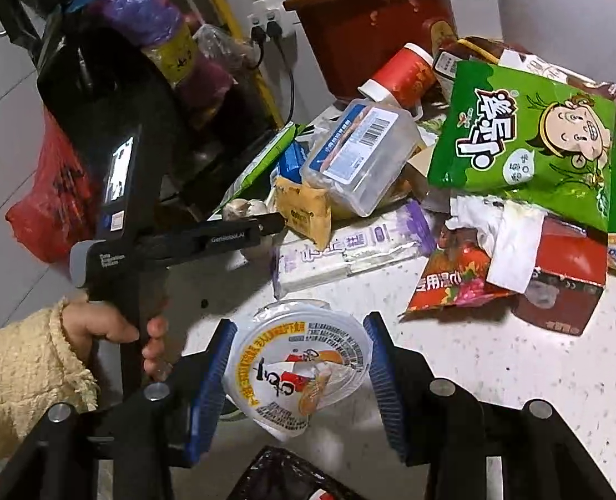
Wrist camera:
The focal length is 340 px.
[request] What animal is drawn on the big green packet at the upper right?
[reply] The drawing on the green packet is a cartoon person's face, not an animal.
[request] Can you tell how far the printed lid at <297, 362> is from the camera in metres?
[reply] 0.110 m
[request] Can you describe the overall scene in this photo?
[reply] A white speckled surface is cluttered with food packets, boxes and a clear plastic container. In the foreground, two dark gripper jaws are on either side of a round printed lid. On the left, a hand holds a black device, with plastic bags behind it.
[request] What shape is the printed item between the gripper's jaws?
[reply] It is roughly round.
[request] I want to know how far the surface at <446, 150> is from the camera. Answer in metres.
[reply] 0.199 m
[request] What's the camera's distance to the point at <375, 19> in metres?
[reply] 0.320 m
